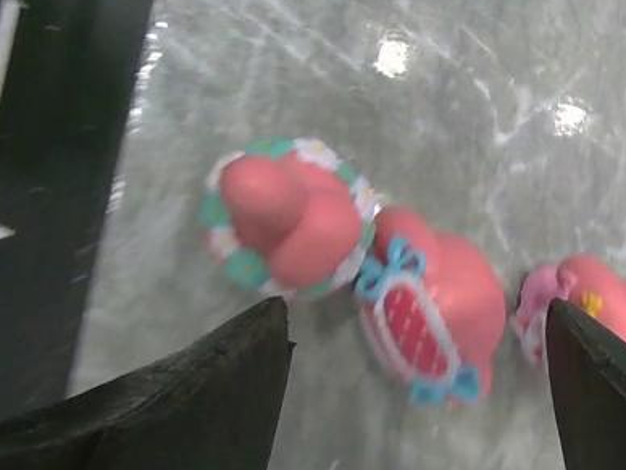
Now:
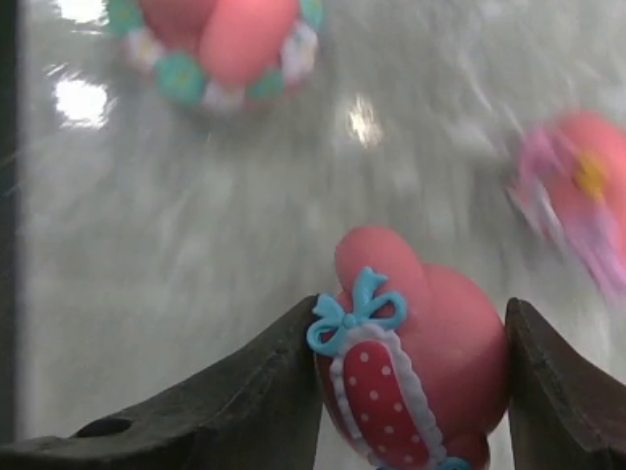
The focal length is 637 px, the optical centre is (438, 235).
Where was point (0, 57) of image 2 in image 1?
[97, 166]
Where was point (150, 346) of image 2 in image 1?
hidden
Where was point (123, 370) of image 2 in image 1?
hidden
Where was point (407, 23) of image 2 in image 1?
[445, 171]
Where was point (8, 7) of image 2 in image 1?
[113, 126]
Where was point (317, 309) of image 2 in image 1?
on the gripper
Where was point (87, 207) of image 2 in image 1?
[146, 304]
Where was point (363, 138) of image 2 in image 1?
hidden
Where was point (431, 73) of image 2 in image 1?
[461, 215]
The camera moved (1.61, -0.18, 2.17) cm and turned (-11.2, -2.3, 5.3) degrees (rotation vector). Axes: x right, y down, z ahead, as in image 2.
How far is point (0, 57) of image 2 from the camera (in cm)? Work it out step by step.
Match in image 1: (97, 166)
Lens distortion: small
With the camera's turn undone = (97, 166) rotated by (11.2, 2.3, -5.3) degrees = (107, 70)
Parallax in x = 107 - 0 = 107 px
Pixels from centre = 107 - 438 = -331 px
Depth = (focal length * move right - pixels from centre * move ahead) / parallax = (637 * 1.61 - (-331) * 2.17) / 107 = (1025.57 - (-718.27)) / 107 = 1743.84 / 107 = 16.3 cm
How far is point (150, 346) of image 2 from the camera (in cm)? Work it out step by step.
Match in image 1: hidden, so can't triangulate
Depth ~ 18.0 cm
